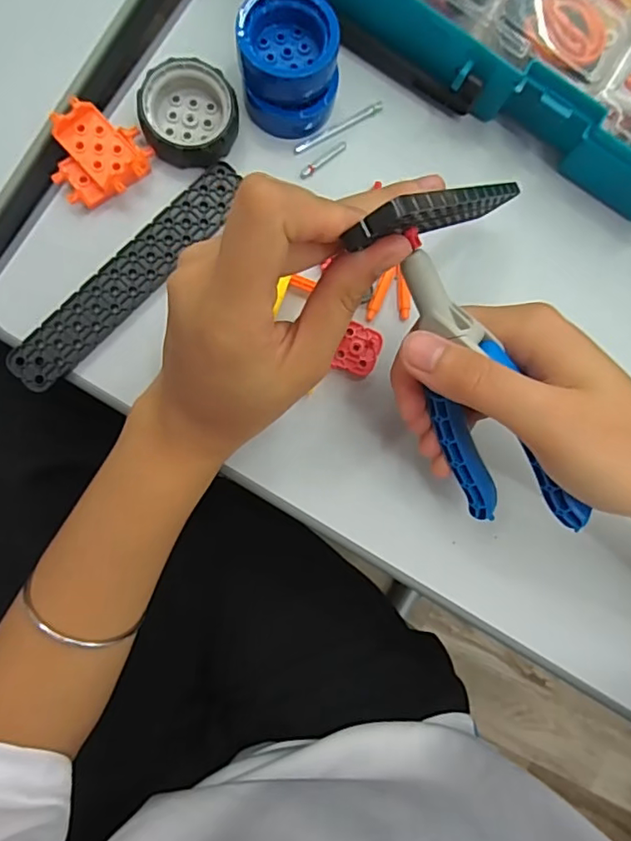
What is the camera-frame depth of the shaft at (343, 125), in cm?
29.8
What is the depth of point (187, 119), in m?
0.274
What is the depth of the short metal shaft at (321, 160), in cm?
29.7
